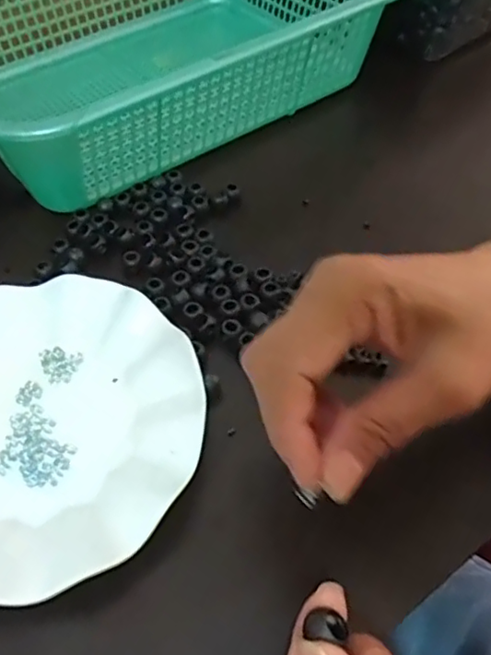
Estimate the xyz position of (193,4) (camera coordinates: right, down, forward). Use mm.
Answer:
(-58, -365, 632)

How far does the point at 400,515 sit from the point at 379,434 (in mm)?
119

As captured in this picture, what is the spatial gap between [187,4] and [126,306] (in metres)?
0.44

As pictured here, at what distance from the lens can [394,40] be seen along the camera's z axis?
55.5 centimetres

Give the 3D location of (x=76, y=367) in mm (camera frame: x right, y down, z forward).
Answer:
(-103, 25, 351)

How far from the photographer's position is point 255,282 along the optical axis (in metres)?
0.39

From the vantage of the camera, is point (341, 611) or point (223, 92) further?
point (223, 92)

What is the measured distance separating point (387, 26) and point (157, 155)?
27.2 cm

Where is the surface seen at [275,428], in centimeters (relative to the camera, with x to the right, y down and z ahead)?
(1.1, 3.7, 22.1)

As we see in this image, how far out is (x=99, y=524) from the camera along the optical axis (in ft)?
0.95

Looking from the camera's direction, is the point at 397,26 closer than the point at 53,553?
No

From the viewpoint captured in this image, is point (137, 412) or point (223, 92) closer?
point (137, 412)

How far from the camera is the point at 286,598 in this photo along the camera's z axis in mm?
302

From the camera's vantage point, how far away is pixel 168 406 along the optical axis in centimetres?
32.6

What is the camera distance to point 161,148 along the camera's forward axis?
1.427 ft

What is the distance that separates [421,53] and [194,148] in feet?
0.88

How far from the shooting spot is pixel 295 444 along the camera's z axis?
0.22 m

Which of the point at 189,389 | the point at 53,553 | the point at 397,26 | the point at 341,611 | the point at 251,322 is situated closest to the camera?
the point at 341,611

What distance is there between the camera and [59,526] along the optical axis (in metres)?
0.29

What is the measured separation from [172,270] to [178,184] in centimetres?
8.9

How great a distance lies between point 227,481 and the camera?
0.32 meters

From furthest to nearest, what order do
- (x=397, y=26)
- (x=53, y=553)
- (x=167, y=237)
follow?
(x=397, y=26)
(x=167, y=237)
(x=53, y=553)

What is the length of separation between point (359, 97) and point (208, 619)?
1.734 ft
